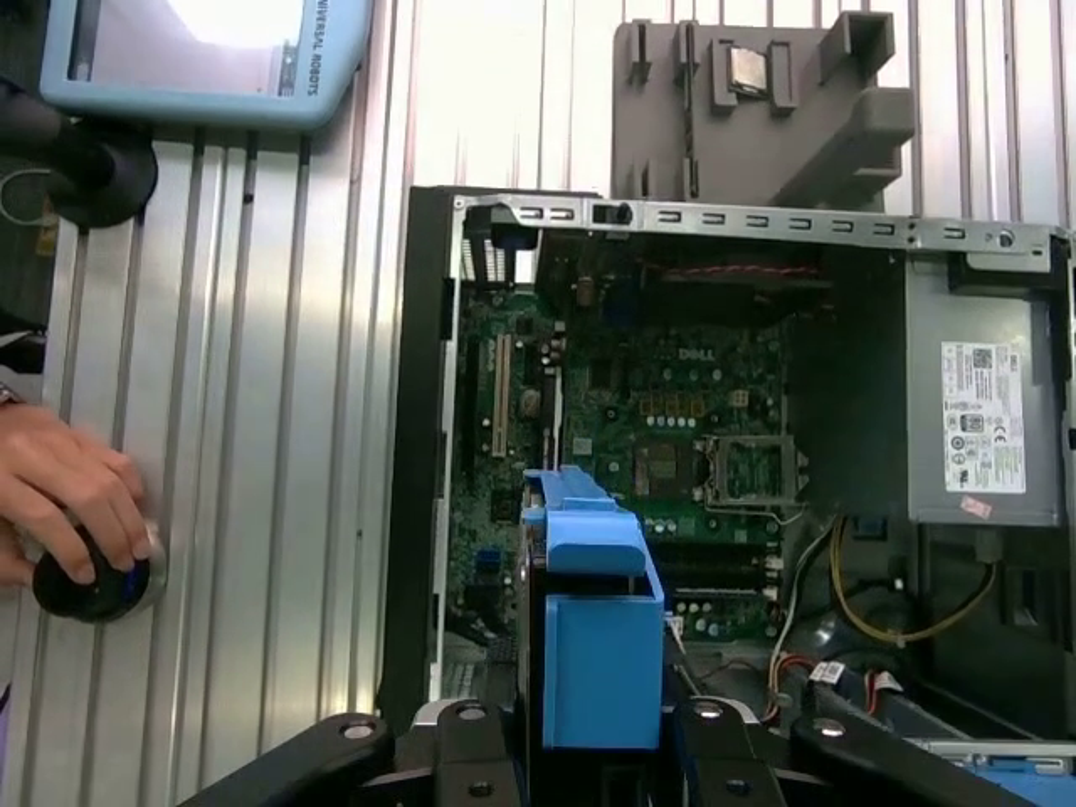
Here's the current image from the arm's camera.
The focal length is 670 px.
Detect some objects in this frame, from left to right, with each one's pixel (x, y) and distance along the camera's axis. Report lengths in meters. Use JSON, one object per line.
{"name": "light blue teach pendant", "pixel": [278, 64], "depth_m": 0.479}
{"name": "green motherboard", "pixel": [685, 427], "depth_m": 0.477}
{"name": "grey plastic shroud", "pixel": [703, 113], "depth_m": 0.512}

